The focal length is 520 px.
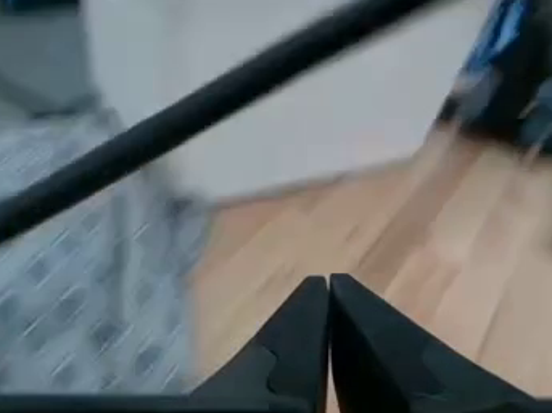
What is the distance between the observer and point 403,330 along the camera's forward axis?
0.078 meters

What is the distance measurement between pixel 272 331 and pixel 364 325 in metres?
0.014

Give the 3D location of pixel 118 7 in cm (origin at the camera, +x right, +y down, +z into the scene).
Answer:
(-14.2, -18.0, 47.2)

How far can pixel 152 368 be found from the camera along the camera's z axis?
0.328 meters

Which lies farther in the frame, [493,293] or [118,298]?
[493,293]

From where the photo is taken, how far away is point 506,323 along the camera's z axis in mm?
447

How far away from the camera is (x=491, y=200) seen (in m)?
0.601

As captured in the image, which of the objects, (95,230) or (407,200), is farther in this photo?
(407,200)

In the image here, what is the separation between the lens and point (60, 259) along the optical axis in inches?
13.25

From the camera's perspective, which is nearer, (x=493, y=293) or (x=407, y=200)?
(x=493, y=293)

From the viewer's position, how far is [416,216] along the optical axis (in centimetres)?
55.6

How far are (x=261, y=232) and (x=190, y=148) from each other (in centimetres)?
10.9

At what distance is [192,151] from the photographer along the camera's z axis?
1.489 ft

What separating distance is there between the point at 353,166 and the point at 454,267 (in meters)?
0.162

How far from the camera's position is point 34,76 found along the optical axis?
2533mm

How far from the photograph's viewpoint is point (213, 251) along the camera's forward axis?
474 mm

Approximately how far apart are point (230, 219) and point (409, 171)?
0.242m

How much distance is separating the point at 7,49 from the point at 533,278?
9.581ft

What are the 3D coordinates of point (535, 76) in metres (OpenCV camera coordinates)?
(0.326, -0.164, 0.646)

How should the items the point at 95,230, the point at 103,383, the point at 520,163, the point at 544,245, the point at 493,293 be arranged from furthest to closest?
1. the point at 520,163
2. the point at 544,245
3. the point at 493,293
4. the point at 95,230
5. the point at 103,383

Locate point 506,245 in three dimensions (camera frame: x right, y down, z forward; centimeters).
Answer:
(23.9, 4.0, 53.4)

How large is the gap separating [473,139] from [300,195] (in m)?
0.304

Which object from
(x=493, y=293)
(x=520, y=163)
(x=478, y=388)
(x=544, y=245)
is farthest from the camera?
(x=520, y=163)
